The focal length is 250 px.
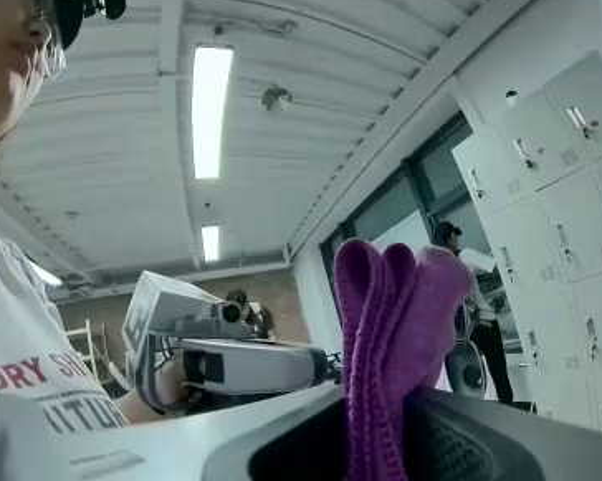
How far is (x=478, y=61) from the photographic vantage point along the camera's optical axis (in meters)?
1.40

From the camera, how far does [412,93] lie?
1979 millimetres

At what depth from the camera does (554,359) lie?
695mm

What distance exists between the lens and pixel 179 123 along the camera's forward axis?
82.22 inches

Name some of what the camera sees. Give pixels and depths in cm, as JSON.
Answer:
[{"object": "purple knitted cloth", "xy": [389, 316], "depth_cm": 9.0}]

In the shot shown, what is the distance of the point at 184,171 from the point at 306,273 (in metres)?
3.09

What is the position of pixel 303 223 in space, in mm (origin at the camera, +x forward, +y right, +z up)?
(4608, 39, 298)

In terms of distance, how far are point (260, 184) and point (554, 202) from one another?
3050 mm

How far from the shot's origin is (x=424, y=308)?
89 millimetres

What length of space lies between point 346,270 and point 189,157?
2823 mm

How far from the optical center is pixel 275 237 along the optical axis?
5.02 m

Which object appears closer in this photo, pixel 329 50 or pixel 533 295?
pixel 533 295

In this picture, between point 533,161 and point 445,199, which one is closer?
point 533,161

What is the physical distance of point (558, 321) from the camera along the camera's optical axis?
27.64 inches

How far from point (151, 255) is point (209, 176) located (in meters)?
2.79

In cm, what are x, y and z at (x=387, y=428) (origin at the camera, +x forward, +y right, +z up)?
(7.2, 2.7, -6.8)

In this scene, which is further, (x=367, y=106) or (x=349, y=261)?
(x=367, y=106)

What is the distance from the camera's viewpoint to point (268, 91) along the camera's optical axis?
158.2 cm
